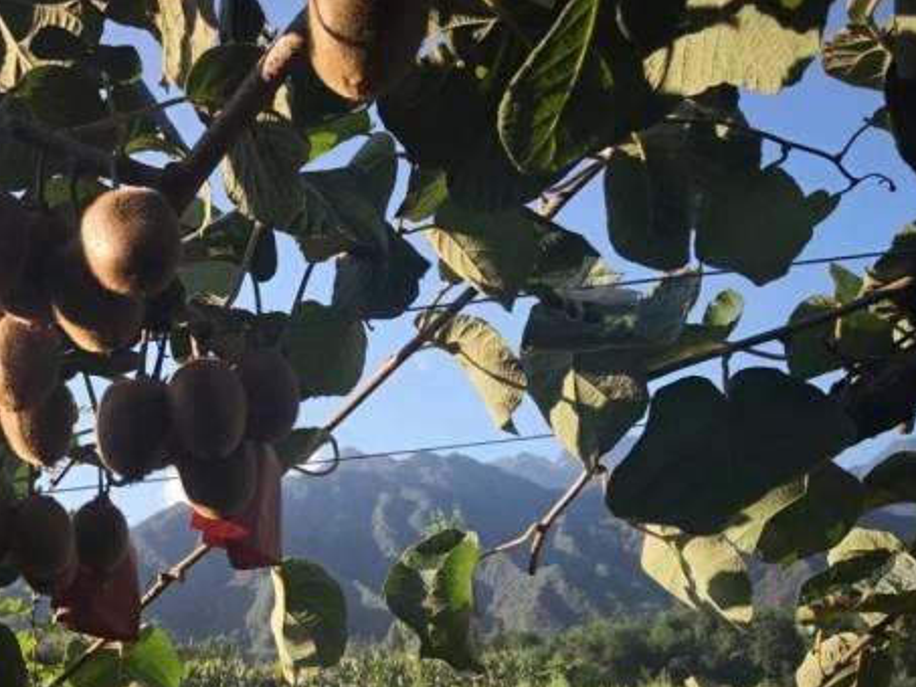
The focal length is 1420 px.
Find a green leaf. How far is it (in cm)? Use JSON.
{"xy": [724, 449], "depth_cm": 84.9}
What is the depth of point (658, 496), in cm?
84.2
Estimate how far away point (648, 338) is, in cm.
90.3
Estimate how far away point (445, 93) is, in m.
0.718
